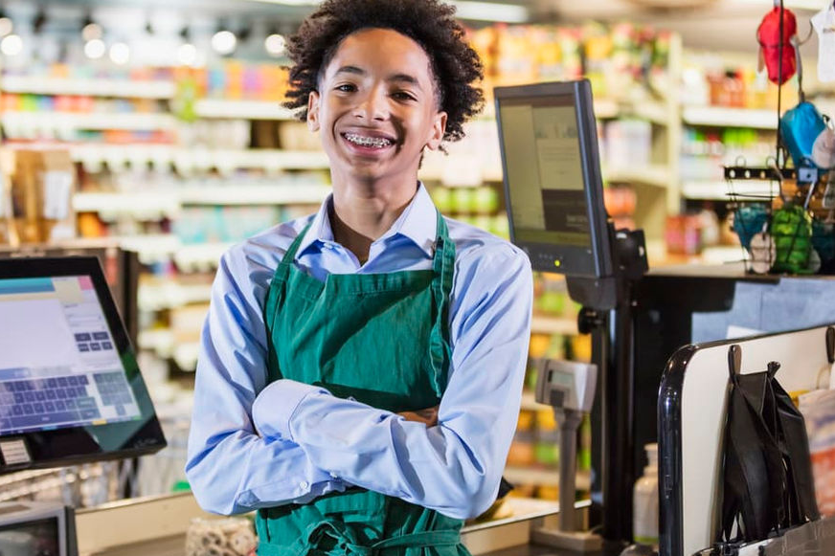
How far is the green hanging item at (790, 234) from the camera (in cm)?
289.5
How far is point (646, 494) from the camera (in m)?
2.859
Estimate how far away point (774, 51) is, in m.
3.072
